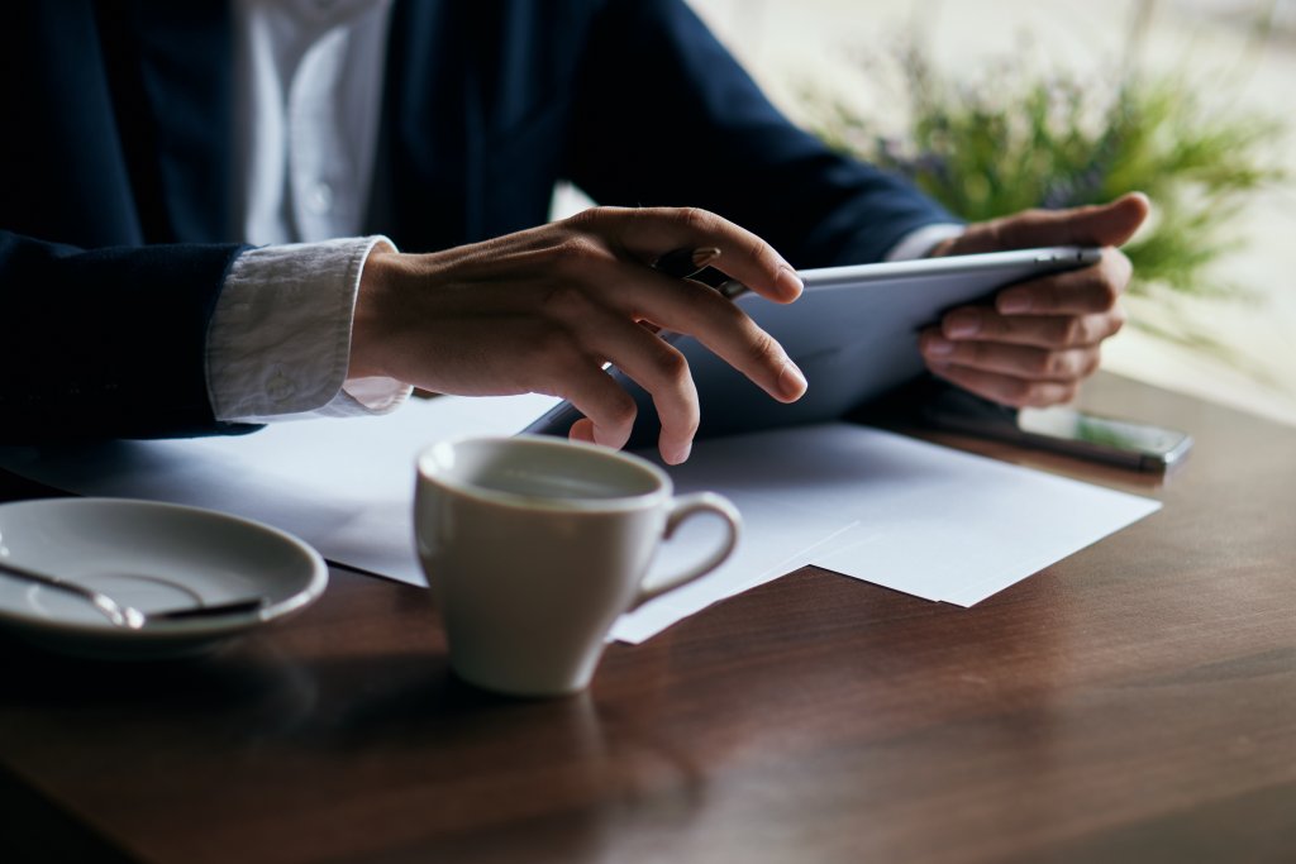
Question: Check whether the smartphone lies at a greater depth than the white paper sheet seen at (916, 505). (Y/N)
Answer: Y.

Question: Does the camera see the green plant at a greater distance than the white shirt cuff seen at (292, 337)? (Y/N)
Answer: Y.

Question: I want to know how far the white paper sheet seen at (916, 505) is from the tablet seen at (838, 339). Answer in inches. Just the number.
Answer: 3.0

